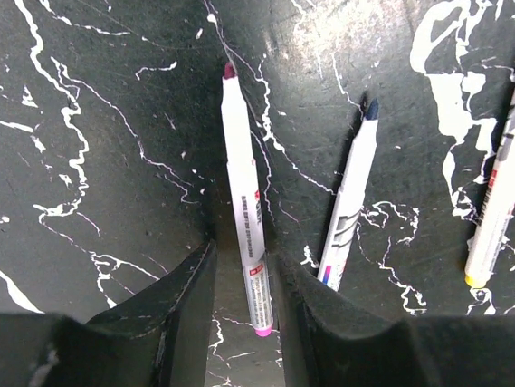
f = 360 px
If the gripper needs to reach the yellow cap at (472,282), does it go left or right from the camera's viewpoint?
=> right
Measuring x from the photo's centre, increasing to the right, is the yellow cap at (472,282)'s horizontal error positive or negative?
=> positive
